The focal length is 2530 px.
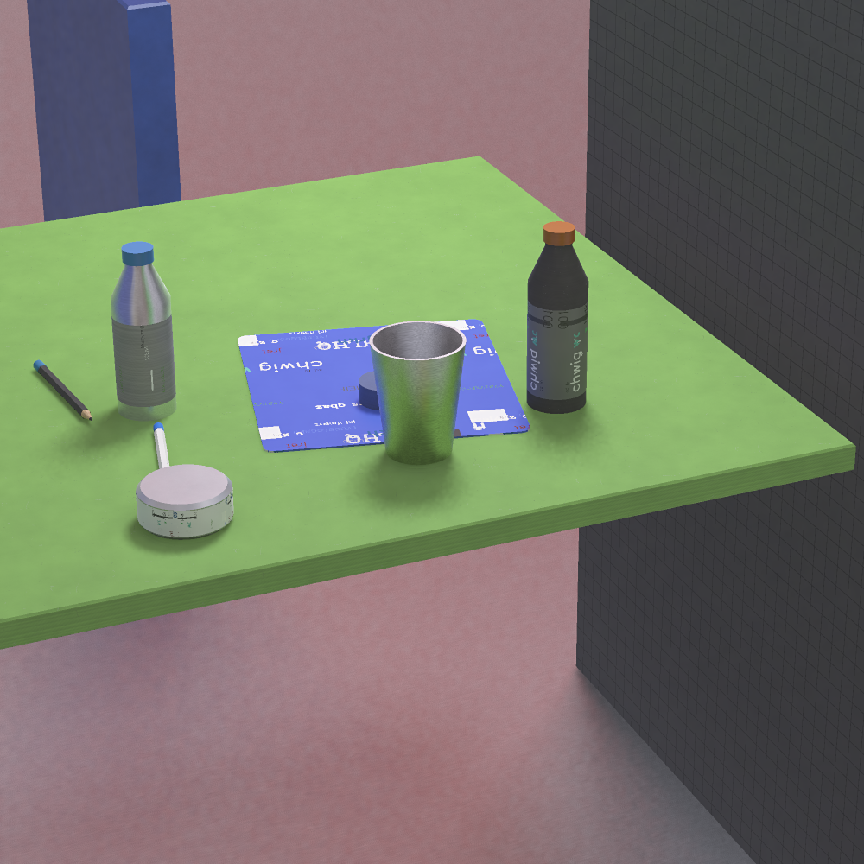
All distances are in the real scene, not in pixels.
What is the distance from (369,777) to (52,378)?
95.1 centimetres

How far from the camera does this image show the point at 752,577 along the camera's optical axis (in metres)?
2.943

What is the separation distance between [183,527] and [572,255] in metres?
0.465

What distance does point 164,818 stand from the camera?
316.5cm

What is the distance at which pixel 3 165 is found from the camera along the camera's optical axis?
5.311 metres

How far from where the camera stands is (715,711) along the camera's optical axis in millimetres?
3099

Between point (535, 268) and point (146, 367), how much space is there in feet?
1.248

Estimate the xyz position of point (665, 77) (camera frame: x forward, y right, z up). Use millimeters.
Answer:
(2923, 270, 410)

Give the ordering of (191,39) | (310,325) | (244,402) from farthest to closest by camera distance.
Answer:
(191,39)
(310,325)
(244,402)

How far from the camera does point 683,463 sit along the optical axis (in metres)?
2.334

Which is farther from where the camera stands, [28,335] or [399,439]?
[28,335]

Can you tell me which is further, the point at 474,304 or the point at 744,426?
the point at 474,304

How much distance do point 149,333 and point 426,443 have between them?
0.289 m

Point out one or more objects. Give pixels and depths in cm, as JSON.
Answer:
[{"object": "pencil", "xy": [62, 390], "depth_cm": 246.5}, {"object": "can", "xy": [184, 502], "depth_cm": 219.5}]

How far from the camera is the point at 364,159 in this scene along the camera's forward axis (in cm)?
532.9

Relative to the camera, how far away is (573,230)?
7.776ft

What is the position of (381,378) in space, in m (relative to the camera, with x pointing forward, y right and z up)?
(2.299, -0.046, 0.049)

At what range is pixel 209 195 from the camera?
5142 mm
